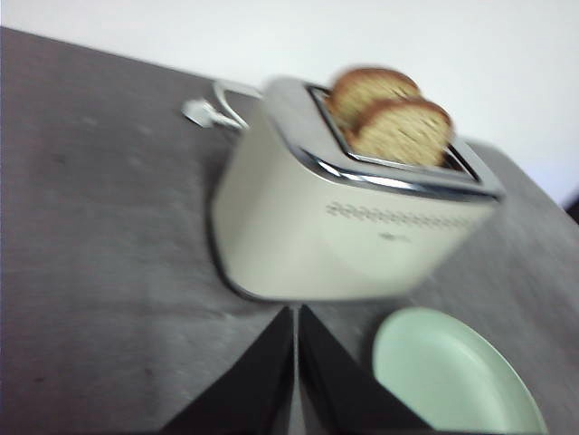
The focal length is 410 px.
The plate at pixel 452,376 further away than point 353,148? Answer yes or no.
yes
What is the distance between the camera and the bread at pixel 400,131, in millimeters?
355 mm
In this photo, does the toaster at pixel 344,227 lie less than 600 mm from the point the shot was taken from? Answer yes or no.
yes
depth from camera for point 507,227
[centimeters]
81 cm
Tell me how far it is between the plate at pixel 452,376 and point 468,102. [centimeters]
77 cm
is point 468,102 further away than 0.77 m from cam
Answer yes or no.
yes
